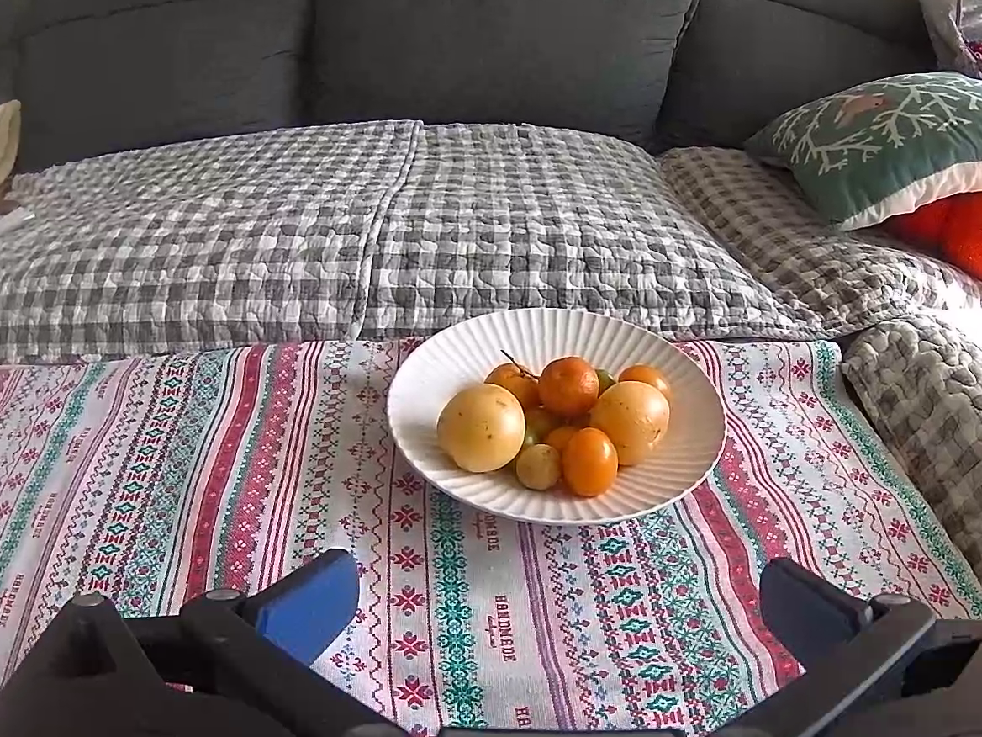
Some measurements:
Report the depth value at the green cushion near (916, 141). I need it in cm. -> It's about 52.0 centimetres away.
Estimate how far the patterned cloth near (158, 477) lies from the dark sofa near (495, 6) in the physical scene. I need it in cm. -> 78.8 centimetres
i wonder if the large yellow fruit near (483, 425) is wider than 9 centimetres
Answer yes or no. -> No.
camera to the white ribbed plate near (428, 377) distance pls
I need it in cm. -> Depth: 40.5 centimetres.
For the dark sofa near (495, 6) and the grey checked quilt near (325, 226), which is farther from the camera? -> The dark sofa, it's more distant.
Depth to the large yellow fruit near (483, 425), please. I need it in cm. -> Estimated at 33.1 centimetres.
